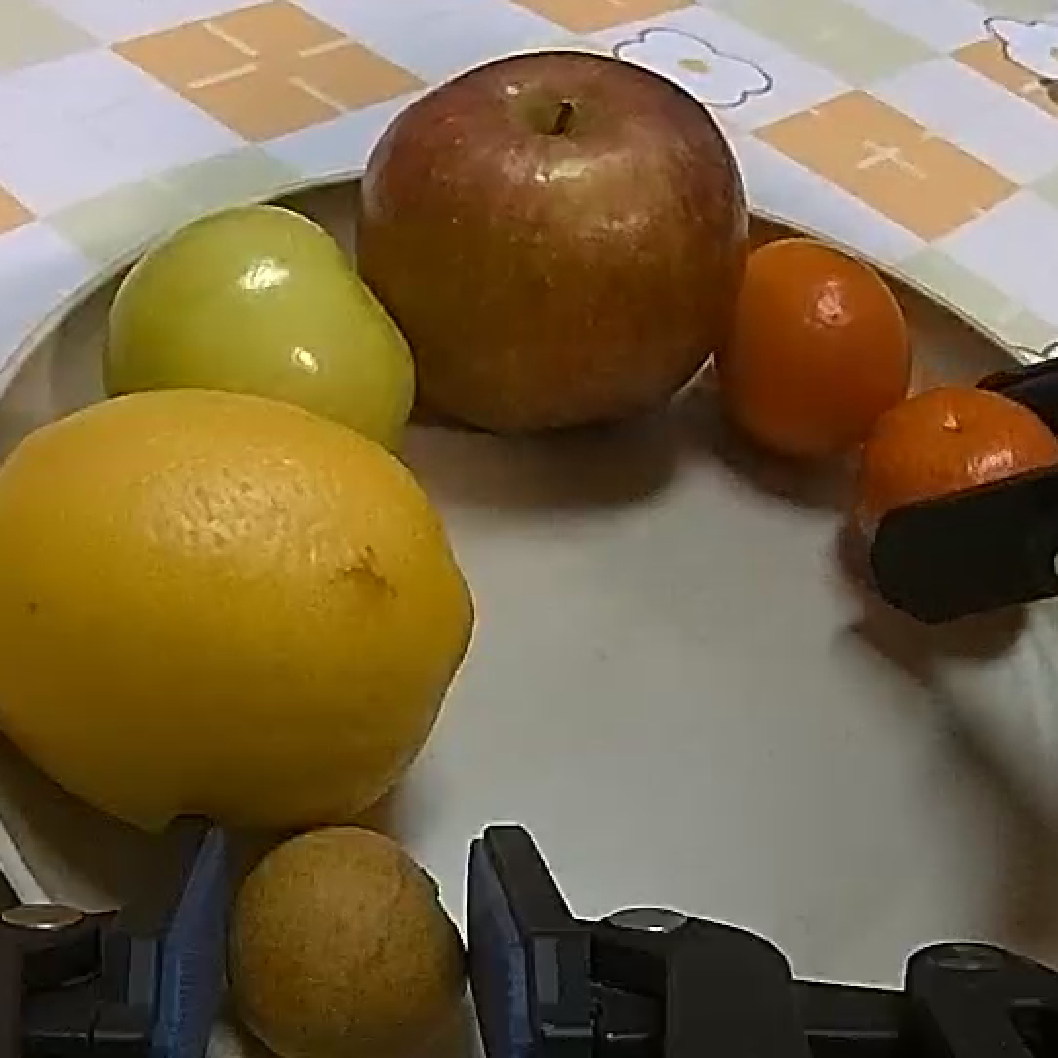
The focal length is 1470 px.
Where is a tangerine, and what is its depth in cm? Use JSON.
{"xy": [816, 342], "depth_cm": 23.5}
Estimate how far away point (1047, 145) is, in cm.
37.2
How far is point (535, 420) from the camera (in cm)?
23.2
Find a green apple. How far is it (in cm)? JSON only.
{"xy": [252, 297], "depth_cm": 20.3}
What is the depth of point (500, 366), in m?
0.222
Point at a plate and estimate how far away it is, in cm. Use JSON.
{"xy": [709, 729], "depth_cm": 21.1}
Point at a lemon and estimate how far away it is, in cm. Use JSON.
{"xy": [209, 606], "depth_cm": 15.4}
